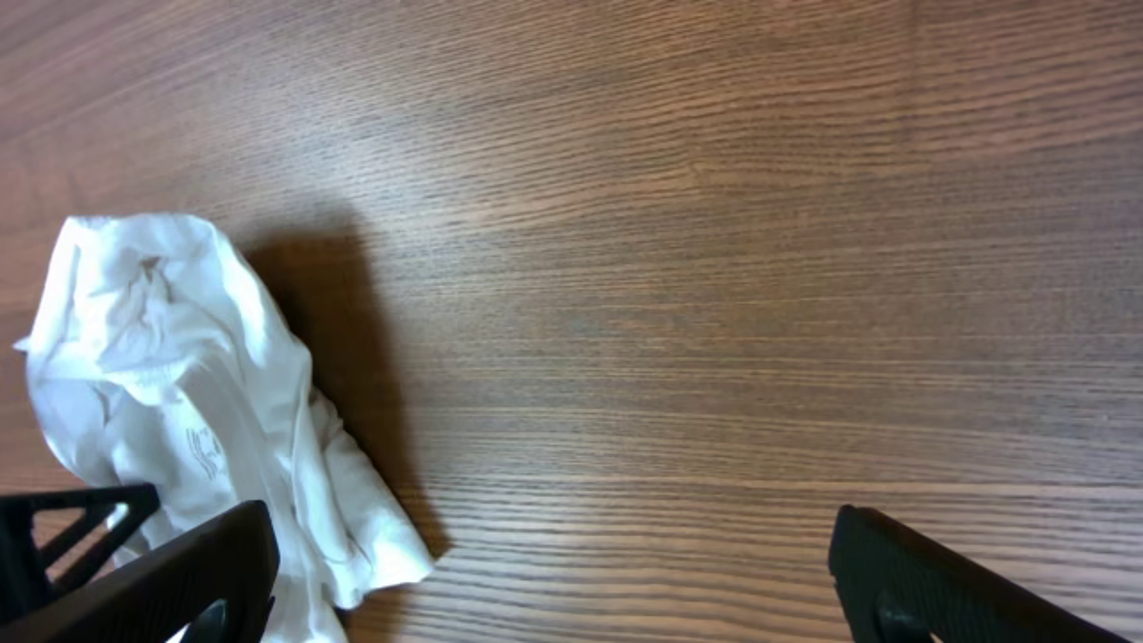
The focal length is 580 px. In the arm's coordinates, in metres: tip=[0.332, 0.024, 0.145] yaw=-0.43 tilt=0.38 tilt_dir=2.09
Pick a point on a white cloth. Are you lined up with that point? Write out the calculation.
White cloth: pixel (181, 374)
Going straight down, the gripper lands at: (683, 328)
Gap right in the image ~ -0.203 m
Gap up in the image ~ -0.020 m
Image right, in the arm's axes = (cos(yaw), sin(yaw)) = (cos(-0.43), sin(-0.43)) = (0.909, -0.417)
Image up, in the arm's axes = (-sin(yaw), cos(yaw)) = (0.417, 0.909)
Move = gap right * image right + gap up * image up = -0.203 * (0.909, -0.417) + (-0.020) * (0.417, 0.909) = (-0.193, 0.066) m
Target = tip + move = (0.332, 0.024) + (-0.193, 0.066) = (0.139, 0.090) m
Length of the move = sqrt((-0.193)**2 + 0.066**2) = 0.204 m
Lined up (within 0.02 m)? 0.204 >= 0.02, so no
